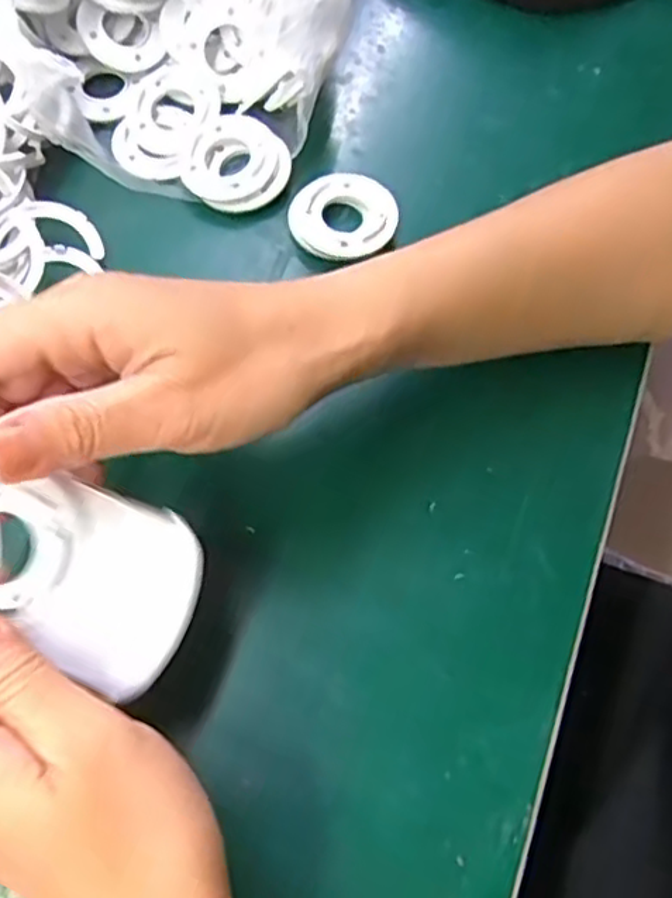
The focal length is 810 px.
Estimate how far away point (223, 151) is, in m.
0.368
